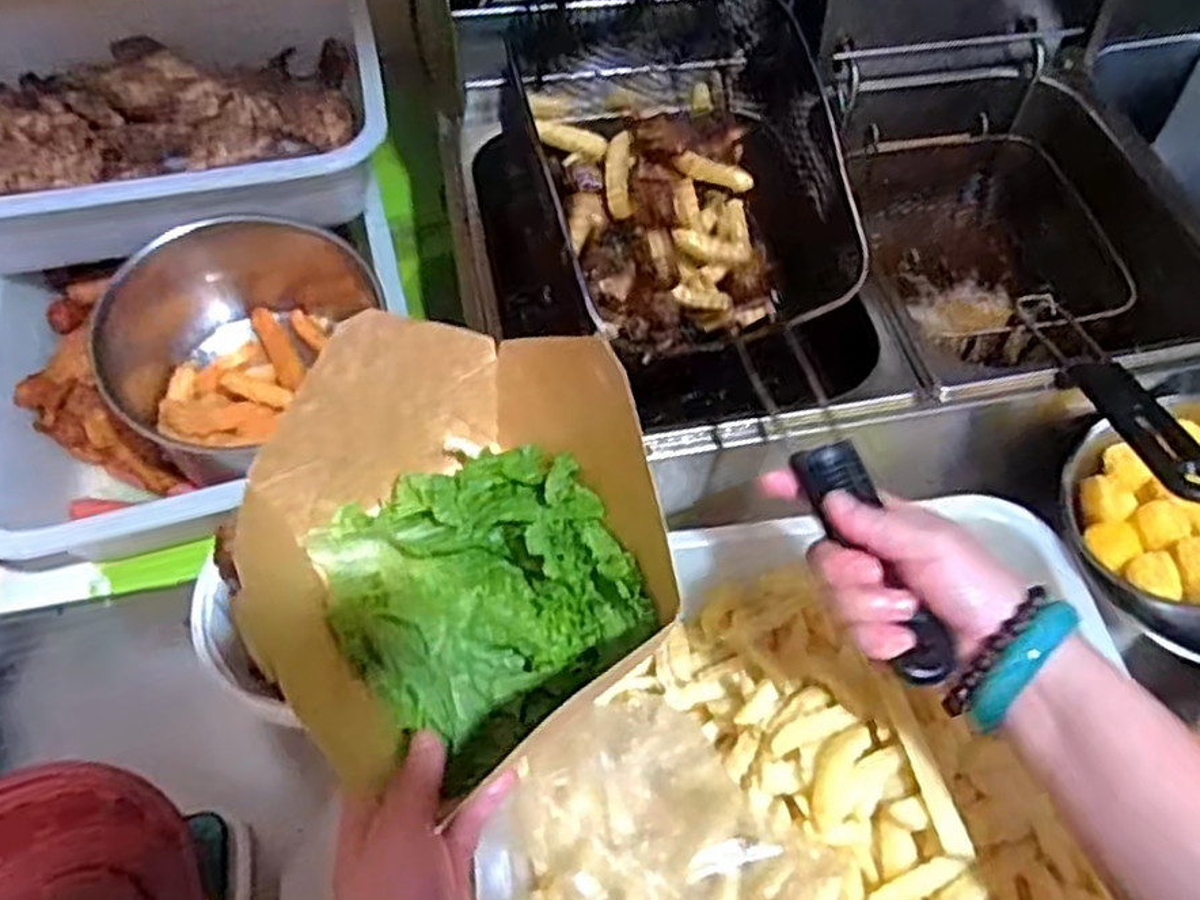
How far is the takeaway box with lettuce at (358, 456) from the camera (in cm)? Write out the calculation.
Edge pixels: (449, 324), (449, 819)
Real size: about 23.4 cm
Size in pixels = 819 - 324 = 495 px
Focal length: about 920 px
Depth = focal length * real size / size in pixels = 920 * 23.4 / 495 = 43.5 cm
